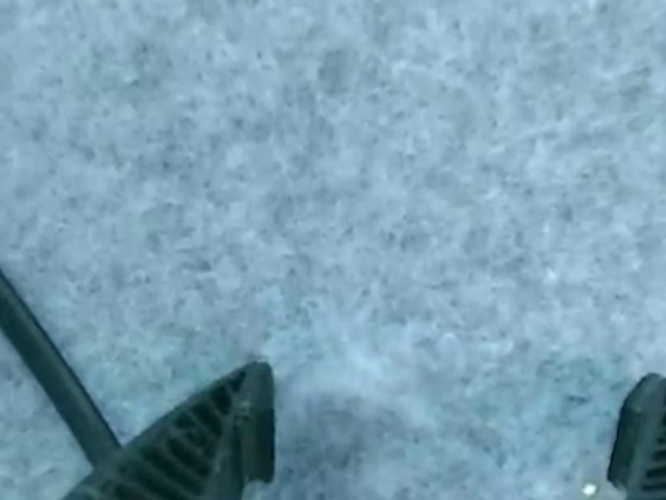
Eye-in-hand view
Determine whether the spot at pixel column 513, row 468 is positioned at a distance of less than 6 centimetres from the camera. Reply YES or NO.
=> NO
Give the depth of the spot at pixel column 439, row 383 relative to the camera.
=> 12.0 centimetres
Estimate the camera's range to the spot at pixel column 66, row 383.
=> 11.8 centimetres
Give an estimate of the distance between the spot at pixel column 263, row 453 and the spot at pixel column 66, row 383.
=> 3.4 centimetres
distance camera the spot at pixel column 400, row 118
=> 11.8 centimetres
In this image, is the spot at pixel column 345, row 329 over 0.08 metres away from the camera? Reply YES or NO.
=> YES
